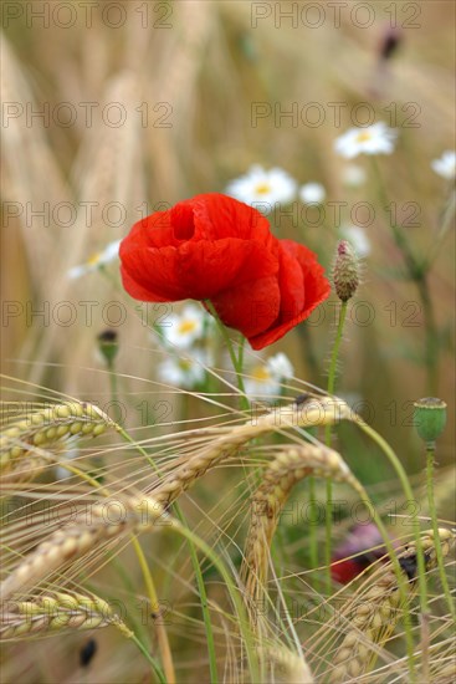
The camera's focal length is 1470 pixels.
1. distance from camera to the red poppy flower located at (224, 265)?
424 mm
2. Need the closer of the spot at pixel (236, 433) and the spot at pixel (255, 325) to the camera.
the spot at pixel (236, 433)
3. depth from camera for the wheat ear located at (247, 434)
367 mm
